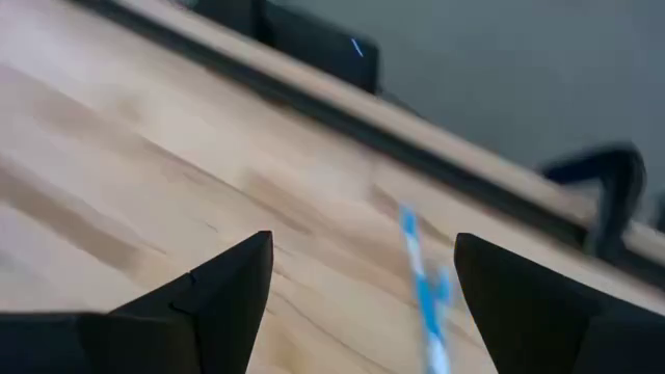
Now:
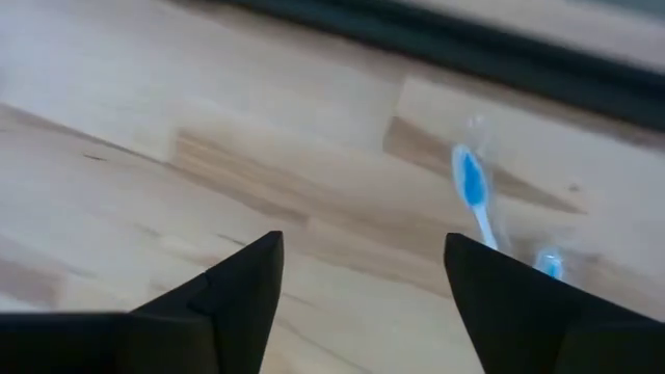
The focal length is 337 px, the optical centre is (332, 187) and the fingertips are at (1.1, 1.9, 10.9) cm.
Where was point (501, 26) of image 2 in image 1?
[426, 147]
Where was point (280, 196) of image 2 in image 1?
[299, 217]
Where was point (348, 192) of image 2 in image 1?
[341, 221]
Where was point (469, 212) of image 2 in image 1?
[408, 243]
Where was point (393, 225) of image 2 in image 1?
[365, 245]
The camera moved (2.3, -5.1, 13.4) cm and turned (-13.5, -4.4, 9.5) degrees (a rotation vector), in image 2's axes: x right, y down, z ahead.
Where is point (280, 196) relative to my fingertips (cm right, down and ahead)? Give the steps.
In image 1: (299, 217)
Lens distortion: small
Without the rotation = (299, 217) rotated by (13.5, 4.4, -9.5) degrees = (324, 140)
Disparity in y = 140 − 196 = -56 px
Pixels from centre = 140 − 187 = -47 px
Depth = (focal length × move down − pixels from centre × move ahead) / disparity = (337 × (-5.1) − (-47) × 13.4) / (-56) = (-1718.7 − (-629.8)) / (-56) = -1088.9 / (-56) = 19.4 cm
Right of the camera = (x − centre x) × depth / focal length = (280 − 332) × 19.4 / 337 = -3.0 cm
Down from the camera = (y − centre y) × depth / focal length = (196 − 187) × 19.4 / 337 = 0.5 cm
From the fingertips = (right, down, depth) − fingertips = (-3.0, 0.5, 19.4) − (1.1, 1.9, 10.9) = (-4.1, -1.4, 8.5) cm
Between the fingers? no
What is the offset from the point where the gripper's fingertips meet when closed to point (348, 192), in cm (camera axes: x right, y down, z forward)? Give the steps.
In image 1: (341, 221)
Lens distortion: small
Without the rotation = (341, 221) rotated by (13.5, 4.4, -9.5) degrees = (366, 137)
Disparity in y = 137 − 192 = -55 px
Pixels from centre = 137 − 187 = -50 px
Depth = (focal length × move down − pixels from centre × move ahead) / disparity = (337 × (-5.1) − (-50) × 13.4) / (-55) = (-1718.7 − (-670)) / (-55) = -1048.7 / (-55) = 19.1 cm
Right of the camera = (x − centre x) × depth / focal length = (348 − 332) × 19.1 / 337 = 0.9 cm
Down from the camera = (y − centre y) × depth / focal length = (192 − 187) × 19.1 / 337 = 0.3 cm
From the fingertips = (right, down, depth) − fingertips = (0.9, 0.3, 19.1) − (1.1, 1.9, 10.9) = (-0.2, -1.6, 8.2) cm
Between the fingers? no
